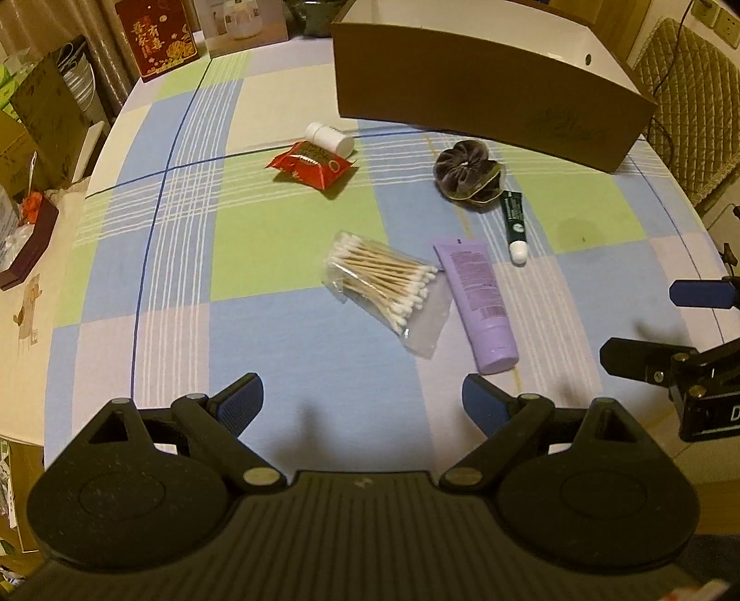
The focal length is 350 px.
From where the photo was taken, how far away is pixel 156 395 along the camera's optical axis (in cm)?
21.9

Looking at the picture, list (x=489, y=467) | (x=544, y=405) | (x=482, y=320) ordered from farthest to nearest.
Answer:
(x=482, y=320) → (x=544, y=405) → (x=489, y=467)

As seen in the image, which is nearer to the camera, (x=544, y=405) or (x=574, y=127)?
(x=544, y=405)

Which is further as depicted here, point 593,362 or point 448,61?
point 448,61

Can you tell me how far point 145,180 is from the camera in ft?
1.035

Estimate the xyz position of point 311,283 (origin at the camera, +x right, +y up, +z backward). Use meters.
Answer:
(-0.040, 0.009, -0.260)

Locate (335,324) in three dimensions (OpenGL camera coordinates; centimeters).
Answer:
(-2.0, -2.1, -24.5)

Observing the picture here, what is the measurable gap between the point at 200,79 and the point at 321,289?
407 millimetres

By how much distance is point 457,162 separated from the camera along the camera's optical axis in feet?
0.908

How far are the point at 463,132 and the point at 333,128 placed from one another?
0.142 metres

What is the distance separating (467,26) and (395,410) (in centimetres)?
53.1

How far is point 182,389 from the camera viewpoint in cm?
22.2

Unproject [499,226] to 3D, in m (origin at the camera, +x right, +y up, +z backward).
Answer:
(0.120, 0.061, -0.284)

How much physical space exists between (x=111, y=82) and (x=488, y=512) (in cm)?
178.9

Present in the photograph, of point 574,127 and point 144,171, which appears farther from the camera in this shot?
point 144,171

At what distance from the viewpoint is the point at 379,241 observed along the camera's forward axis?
0.276m

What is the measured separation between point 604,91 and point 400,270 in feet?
0.899

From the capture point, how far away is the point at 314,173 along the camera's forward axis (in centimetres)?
28.8

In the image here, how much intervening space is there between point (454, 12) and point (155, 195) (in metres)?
0.477

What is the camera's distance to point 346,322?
0.246 m

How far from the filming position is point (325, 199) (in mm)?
296

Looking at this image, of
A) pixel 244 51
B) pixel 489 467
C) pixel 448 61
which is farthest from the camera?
pixel 244 51

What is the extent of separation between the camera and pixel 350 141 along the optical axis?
0.309 m
